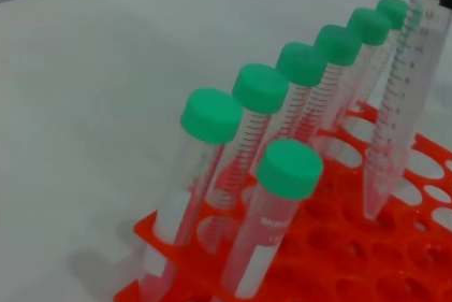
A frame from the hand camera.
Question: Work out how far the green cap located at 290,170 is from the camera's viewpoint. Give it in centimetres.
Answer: 21.2 centimetres

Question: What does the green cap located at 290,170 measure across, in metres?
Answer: 0.020 metres

